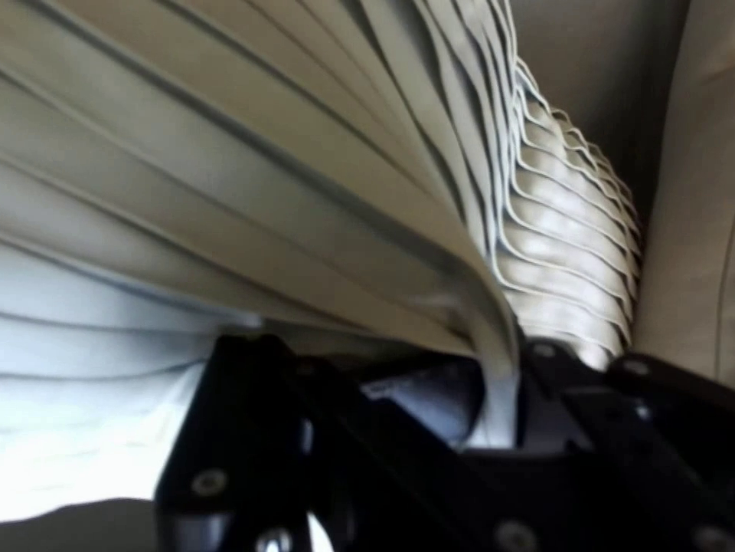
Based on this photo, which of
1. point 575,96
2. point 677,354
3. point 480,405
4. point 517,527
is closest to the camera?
point 517,527

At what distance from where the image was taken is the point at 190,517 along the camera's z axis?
7.9 centimetres

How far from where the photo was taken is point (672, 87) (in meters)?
0.350

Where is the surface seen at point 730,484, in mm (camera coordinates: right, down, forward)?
(67, 38, 104)

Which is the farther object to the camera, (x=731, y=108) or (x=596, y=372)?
(x=731, y=108)

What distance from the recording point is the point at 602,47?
0.369m

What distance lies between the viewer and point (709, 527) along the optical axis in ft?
0.234

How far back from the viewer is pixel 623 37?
0.371 metres

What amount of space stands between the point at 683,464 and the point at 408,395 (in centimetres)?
5.3

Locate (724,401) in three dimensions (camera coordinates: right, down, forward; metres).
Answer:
(0.069, 0.024, 0.109)

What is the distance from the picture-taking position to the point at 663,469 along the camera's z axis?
0.083 metres

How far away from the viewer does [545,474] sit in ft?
0.294

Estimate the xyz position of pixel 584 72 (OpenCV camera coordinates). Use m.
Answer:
(0.141, -0.132, 0.367)

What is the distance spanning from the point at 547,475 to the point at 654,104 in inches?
14.63

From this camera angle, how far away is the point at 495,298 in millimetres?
128

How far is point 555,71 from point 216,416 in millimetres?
337

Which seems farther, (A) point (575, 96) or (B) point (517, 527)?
(A) point (575, 96)

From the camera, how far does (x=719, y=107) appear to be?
0.297 metres

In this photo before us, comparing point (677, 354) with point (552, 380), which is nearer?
point (552, 380)

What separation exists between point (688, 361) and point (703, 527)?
208 mm

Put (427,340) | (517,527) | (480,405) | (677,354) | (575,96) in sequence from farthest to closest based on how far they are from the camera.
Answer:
(575,96), (677,354), (427,340), (480,405), (517,527)

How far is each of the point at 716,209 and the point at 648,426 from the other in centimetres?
21.9

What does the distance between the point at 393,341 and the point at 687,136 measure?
262mm
